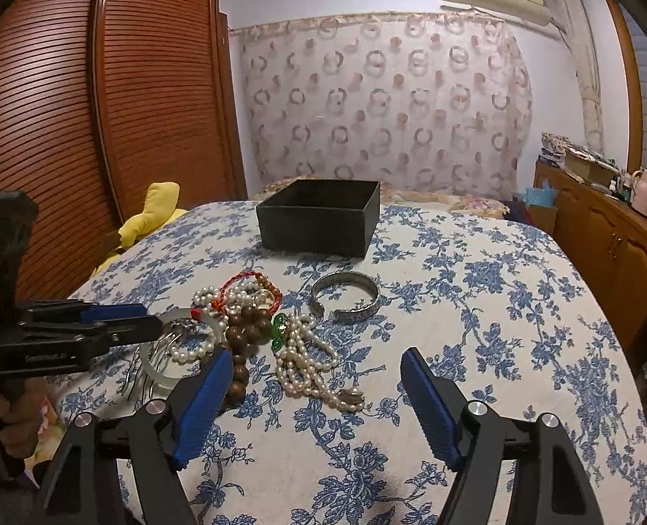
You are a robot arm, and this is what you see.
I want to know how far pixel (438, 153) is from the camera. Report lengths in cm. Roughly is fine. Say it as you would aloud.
One hundred eighty-eight centimetres.
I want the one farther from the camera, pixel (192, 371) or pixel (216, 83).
Pixel (216, 83).
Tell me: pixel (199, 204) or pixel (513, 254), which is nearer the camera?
Pixel (513, 254).
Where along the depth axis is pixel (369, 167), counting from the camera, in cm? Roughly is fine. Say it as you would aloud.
Two hundred eleven centimetres.
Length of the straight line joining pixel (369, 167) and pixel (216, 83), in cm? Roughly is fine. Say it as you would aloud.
One hundred thirty-six centimetres.
